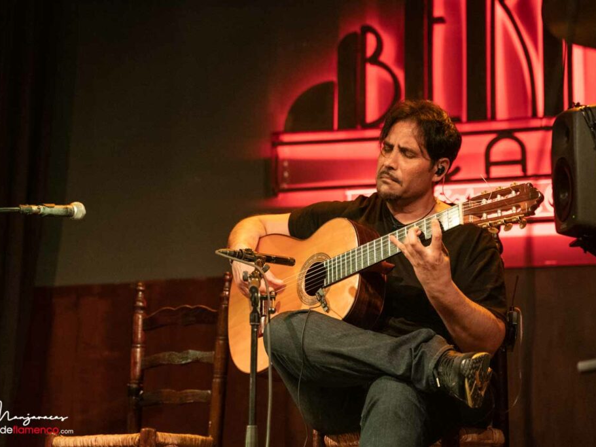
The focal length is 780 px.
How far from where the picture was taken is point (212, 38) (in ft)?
14.6

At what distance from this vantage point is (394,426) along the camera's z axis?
2159 mm

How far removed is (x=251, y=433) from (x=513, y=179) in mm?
2189

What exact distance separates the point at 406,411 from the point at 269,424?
385mm

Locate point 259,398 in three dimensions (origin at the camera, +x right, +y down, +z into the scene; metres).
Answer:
(-0.20, 0.89, 3.98)

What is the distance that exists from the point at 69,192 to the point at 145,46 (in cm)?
95

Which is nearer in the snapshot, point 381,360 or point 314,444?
point 381,360

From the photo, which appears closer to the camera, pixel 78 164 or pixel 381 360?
pixel 381 360

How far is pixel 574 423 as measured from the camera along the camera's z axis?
11.7 feet

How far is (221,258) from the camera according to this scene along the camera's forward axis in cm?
425

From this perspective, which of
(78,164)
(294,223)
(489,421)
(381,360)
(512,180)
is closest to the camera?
(381,360)

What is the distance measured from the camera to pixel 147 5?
458 centimetres

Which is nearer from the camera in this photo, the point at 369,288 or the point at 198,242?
the point at 369,288

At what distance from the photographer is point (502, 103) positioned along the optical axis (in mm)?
3900

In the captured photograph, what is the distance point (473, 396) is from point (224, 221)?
7.86 feet

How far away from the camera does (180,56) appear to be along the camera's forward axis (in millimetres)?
4492

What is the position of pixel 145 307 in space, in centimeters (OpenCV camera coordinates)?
(-75, 41, 383)

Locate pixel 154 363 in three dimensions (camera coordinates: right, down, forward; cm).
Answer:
(-68, 66, 370)

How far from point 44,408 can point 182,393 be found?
3.47 ft

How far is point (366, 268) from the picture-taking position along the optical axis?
8.53ft

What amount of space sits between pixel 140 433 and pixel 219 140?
1.83 meters

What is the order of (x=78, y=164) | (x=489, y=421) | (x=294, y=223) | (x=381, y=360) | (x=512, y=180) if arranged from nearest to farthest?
(x=381, y=360) < (x=489, y=421) < (x=294, y=223) < (x=512, y=180) < (x=78, y=164)

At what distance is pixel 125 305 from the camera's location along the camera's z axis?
168 inches
